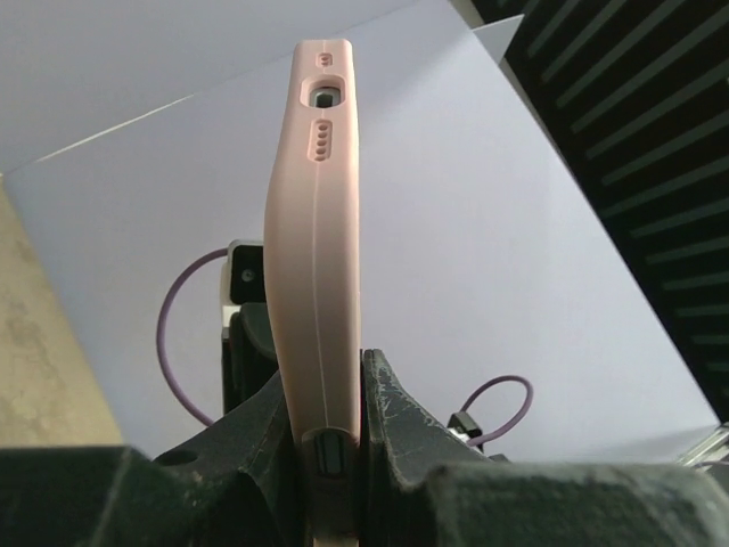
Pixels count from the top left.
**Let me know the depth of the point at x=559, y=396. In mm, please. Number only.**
871

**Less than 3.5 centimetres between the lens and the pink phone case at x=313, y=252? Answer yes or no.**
No.

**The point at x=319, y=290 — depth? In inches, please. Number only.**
2.6

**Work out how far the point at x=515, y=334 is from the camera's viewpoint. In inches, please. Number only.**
34.6

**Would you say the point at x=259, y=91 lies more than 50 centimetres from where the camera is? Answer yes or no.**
Yes.

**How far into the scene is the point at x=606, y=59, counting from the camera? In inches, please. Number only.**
91.7

